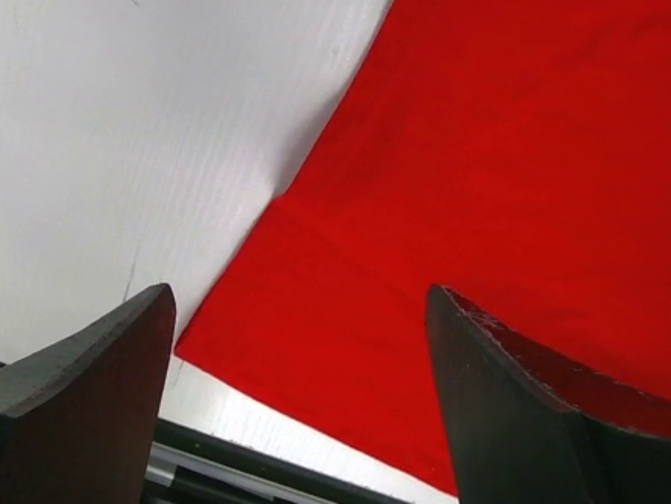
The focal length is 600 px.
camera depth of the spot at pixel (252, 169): 28.4 cm
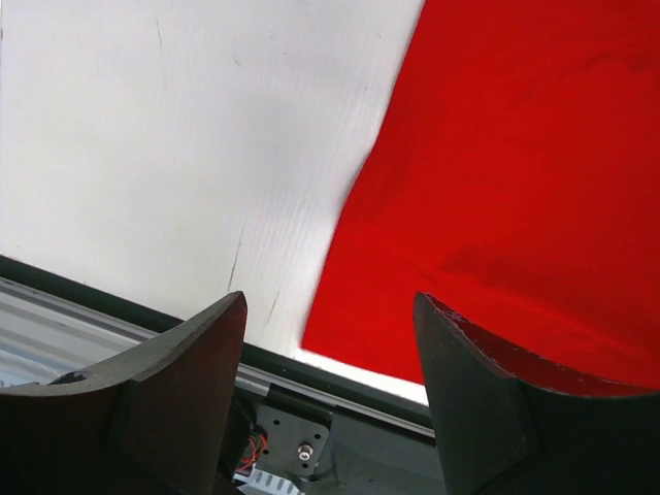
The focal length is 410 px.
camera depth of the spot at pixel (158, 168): 31.1 cm
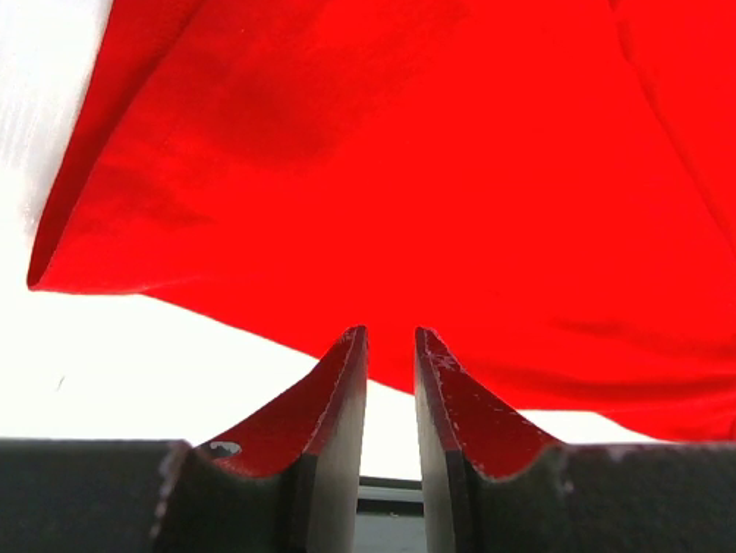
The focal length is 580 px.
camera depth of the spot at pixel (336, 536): 7.4 cm
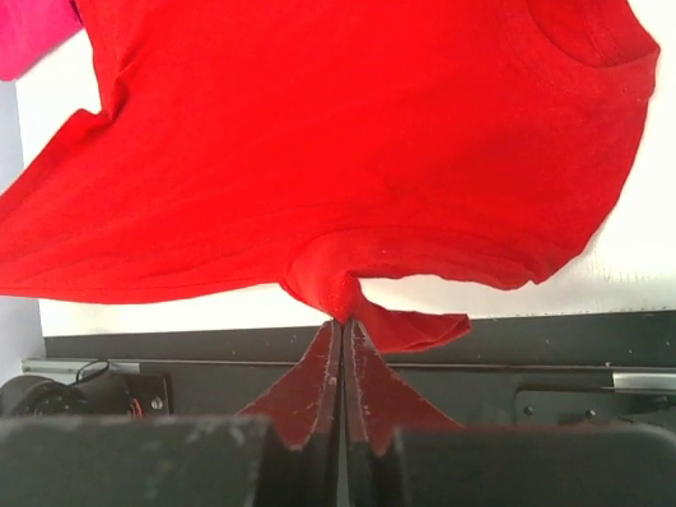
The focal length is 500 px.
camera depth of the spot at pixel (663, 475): 3.1 cm
